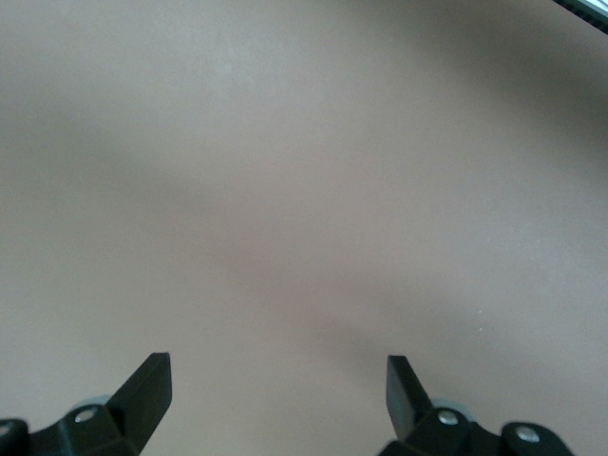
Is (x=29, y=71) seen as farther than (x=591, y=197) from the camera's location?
Yes

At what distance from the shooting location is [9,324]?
526 millimetres

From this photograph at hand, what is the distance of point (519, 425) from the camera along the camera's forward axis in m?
0.098

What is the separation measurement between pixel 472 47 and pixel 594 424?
0.497 metres

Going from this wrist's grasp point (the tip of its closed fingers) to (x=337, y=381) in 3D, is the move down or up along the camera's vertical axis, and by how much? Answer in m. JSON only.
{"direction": "down", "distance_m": 0.145}

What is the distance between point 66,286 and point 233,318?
242 millimetres

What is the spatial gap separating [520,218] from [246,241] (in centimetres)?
34.1

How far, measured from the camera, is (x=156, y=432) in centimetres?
52.9

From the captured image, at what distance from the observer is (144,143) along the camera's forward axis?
472 mm

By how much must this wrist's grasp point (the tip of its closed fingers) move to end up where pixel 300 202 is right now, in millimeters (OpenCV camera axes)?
(4, -93, 302)

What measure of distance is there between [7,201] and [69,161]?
11.1cm

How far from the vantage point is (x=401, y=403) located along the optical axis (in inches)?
4.89

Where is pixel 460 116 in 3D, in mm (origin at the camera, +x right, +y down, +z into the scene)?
(183, -134, 434)

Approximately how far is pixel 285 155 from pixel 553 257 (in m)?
0.353

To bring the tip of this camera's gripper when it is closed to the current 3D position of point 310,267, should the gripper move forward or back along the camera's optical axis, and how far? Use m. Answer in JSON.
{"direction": "forward", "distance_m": 0.312}

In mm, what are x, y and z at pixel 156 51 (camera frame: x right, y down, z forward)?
(-187, -222, 455)

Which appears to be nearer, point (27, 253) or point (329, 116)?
point (329, 116)

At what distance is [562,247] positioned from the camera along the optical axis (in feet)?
1.458

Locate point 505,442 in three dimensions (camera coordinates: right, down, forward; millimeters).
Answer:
(52, 56, 95)

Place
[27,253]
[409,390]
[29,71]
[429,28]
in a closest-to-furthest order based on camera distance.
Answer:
[409,390], [429,28], [29,71], [27,253]

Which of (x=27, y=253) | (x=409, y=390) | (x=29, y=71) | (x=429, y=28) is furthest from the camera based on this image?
(x=27, y=253)

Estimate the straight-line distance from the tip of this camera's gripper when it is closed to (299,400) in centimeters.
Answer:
38.1

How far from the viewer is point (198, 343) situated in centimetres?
50.4

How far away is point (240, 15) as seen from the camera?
1.443ft

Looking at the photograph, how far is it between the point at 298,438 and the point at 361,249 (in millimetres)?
282

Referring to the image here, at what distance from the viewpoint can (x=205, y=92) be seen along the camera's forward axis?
1.498 feet

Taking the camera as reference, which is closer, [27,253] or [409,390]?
[409,390]
